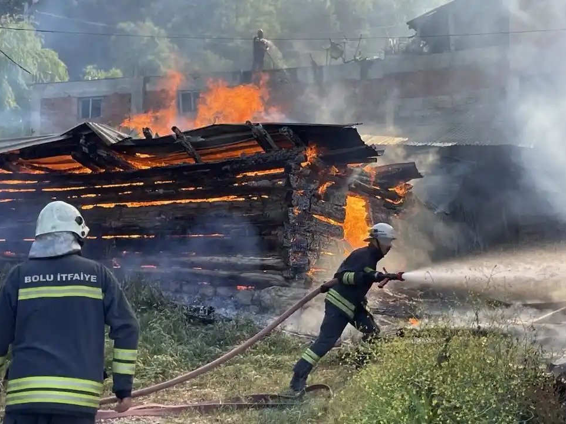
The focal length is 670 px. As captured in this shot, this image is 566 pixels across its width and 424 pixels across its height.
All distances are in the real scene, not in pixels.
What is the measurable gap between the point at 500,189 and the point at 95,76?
32427 mm

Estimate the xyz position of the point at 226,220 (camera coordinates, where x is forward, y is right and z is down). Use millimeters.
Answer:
(11829, -1000, 150)

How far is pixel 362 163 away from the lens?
39.1 feet

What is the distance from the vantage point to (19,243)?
13.7 m

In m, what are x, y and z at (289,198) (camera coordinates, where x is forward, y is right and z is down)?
(11.11, 0.11, -0.23)

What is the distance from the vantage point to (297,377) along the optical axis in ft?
22.4

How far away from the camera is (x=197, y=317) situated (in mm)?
10190

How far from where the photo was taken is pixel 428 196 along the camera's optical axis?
19089 millimetres

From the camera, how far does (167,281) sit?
12170 mm

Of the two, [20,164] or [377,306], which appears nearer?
[377,306]

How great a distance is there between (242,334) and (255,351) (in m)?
0.65

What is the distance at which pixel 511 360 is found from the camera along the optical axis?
518 centimetres

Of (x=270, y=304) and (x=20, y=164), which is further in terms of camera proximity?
(x=20, y=164)

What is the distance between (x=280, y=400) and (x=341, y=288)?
1.38 meters

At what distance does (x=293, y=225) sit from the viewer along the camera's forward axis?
37.0 ft

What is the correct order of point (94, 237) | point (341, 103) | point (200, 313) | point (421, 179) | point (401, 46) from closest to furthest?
point (200, 313)
point (94, 237)
point (421, 179)
point (341, 103)
point (401, 46)

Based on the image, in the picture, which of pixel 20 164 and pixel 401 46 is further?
pixel 401 46

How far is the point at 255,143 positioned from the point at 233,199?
45.6 inches

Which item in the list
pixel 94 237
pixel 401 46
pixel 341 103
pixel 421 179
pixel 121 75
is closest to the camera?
pixel 94 237

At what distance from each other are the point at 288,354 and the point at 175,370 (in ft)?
4.82

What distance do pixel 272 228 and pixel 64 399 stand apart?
7.62 metres

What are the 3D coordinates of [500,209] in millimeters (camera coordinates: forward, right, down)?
(20072, 6581, -63)

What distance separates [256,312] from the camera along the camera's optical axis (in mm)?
10888
